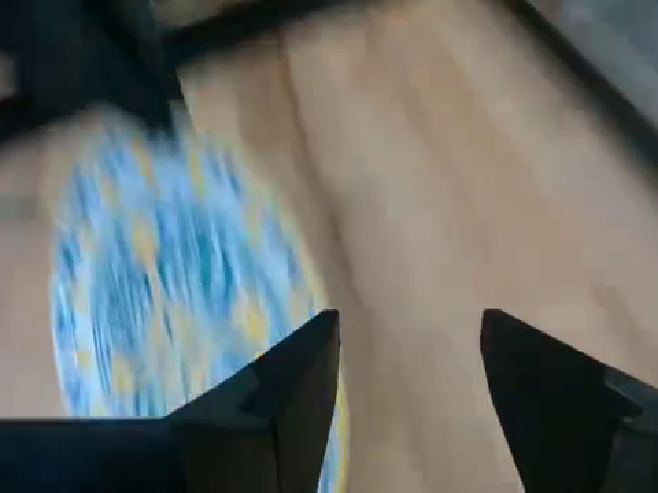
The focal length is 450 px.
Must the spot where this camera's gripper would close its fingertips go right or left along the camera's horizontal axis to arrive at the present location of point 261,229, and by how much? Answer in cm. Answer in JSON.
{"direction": "left", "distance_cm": 4.2}

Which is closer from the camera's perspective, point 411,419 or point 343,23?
point 411,419

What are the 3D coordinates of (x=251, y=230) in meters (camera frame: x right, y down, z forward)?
(-0.025, -0.005, 0.149)

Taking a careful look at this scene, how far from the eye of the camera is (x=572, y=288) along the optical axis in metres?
0.22

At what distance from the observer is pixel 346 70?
357 mm

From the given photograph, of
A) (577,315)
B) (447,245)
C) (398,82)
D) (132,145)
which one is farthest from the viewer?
(398,82)

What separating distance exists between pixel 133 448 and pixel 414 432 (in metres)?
0.20

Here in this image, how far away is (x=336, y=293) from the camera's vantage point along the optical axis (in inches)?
10.31

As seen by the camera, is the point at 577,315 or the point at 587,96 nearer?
the point at 577,315

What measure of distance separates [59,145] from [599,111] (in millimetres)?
439

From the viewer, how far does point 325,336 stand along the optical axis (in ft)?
0.29

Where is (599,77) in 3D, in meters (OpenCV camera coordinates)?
(0.175, -0.110, 0.272)

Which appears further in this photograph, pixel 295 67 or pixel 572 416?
pixel 295 67

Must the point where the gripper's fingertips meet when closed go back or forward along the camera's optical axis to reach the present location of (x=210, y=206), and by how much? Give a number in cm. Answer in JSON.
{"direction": "forward", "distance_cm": 5.4}

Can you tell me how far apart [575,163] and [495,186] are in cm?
4.9

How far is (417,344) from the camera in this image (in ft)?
0.76

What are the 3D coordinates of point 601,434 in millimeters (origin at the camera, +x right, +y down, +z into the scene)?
(37, 26, 57)

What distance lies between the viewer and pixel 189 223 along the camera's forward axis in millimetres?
169

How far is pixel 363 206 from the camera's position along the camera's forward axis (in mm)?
287

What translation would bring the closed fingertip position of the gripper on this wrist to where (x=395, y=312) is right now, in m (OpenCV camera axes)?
(0.017, 0.018, 0.137)

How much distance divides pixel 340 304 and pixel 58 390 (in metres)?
0.18

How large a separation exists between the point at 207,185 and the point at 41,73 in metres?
0.07

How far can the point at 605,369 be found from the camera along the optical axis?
0.228ft

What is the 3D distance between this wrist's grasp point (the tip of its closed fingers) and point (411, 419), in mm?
128

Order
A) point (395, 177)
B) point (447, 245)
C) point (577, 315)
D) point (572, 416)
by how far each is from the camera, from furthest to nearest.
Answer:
point (395, 177)
point (447, 245)
point (577, 315)
point (572, 416)

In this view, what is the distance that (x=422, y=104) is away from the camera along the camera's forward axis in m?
0.31

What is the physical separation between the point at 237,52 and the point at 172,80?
0.884 ft
